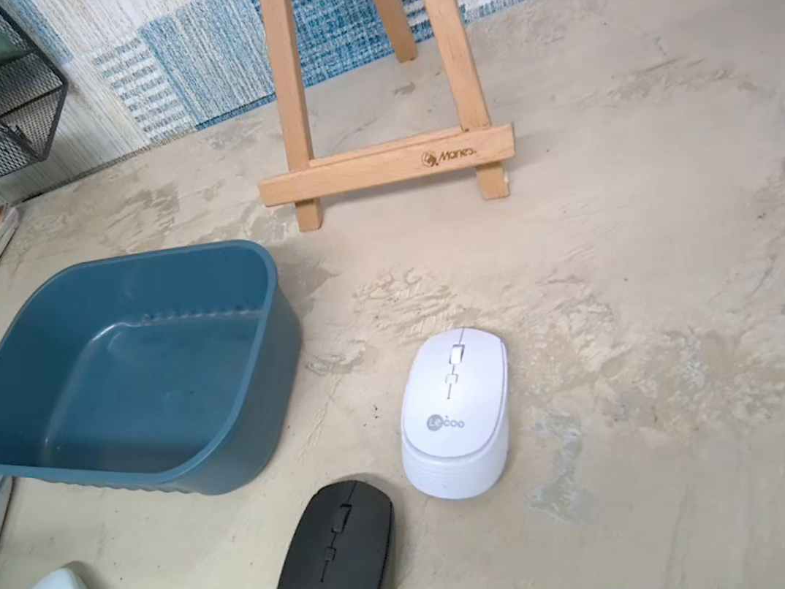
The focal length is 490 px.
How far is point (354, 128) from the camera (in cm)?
48.3
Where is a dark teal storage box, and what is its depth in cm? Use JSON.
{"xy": [134, 384], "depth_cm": 41.1}
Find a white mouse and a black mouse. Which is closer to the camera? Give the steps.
White mouse: pixel (456, 389), depth ≈ 28.3 cm
Black mouse: pixel (335, 582), depth ≈ 25.0 cm
Compare the depths: 25.0 < 28.3
Closer to the camera: black mouse
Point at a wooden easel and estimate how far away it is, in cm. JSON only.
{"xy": [476, 146], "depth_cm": 33.2}
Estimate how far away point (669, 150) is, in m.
0.34
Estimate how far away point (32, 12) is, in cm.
52.4
